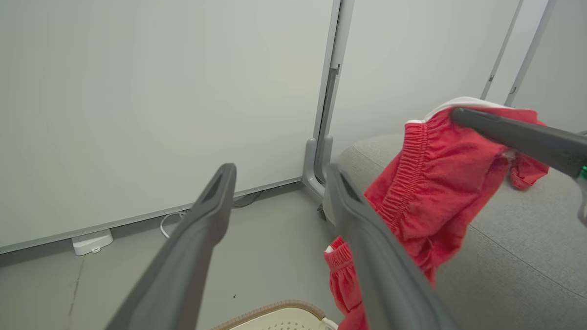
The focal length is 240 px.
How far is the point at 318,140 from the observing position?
89.9 centimetres

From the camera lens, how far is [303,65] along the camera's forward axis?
712 millimetres

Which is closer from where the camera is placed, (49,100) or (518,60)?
(49,100)

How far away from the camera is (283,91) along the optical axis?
0.721 metres

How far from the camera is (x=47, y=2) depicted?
388mm

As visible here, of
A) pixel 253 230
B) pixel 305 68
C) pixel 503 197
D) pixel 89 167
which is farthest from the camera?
pixel 253 230

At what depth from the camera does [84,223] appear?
60.9 cm

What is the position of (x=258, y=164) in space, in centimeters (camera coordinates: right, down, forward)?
(-11.6, -0.4, 80.5)

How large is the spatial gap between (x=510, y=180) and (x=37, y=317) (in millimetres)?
1019

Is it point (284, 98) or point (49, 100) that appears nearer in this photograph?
point (49, 100)

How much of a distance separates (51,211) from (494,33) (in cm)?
179.0

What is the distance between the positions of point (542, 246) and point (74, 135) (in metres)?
0.882

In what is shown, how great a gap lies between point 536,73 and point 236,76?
140.8 centimetres

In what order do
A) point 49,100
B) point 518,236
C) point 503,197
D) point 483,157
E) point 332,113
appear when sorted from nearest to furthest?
point 483,157 < point 518,236 < point 503,197 < point 49,100 < point 332,113

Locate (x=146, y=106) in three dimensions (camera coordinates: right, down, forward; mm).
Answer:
(-353, -140, 555)

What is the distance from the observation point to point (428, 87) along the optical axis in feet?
3.415

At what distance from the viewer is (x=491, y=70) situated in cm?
119.4

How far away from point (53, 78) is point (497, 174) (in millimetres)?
708

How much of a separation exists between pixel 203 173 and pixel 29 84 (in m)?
0.424

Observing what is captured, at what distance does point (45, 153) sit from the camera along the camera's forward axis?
19.49 inches

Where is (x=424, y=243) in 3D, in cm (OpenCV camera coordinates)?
(9.4, 5.6, 17.3)

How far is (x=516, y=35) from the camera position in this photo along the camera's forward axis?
1099 millimetres
